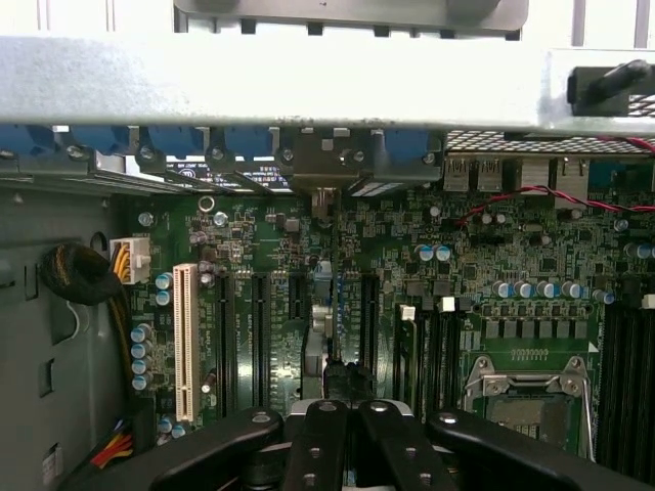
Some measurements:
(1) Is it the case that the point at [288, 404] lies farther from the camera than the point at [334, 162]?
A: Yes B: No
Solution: A
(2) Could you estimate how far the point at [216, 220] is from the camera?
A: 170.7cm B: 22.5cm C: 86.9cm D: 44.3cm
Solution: B
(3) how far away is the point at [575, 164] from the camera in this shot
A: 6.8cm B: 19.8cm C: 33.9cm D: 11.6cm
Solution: B
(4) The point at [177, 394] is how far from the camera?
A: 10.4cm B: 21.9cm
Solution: B
